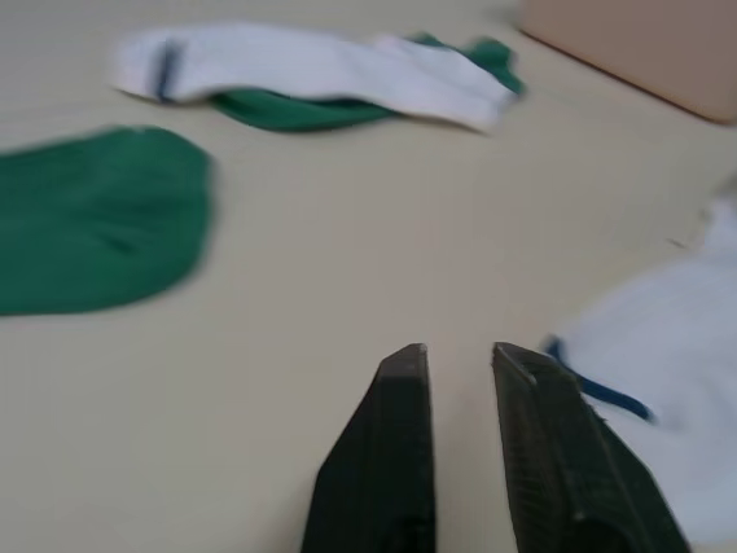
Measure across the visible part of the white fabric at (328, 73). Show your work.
True size ≈ 23.1 cm
Endpoints: (116, 53), (508, 90)
Apparent size = sqrt((508 - 116)^2 + (90 - 53)^2) = 394 px
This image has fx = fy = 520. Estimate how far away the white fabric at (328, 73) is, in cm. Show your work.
Distance = focal length * true size / apparent size = 520 * 23.1 / 394 = 30.5 cm
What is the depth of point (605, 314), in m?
0.191
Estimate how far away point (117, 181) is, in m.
0.192
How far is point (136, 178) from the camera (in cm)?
19.6
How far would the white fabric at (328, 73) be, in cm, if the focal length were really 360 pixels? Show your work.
Distance = focal length * true size / apparent size = 360 * 23.1 / 394 = 21.1 cm
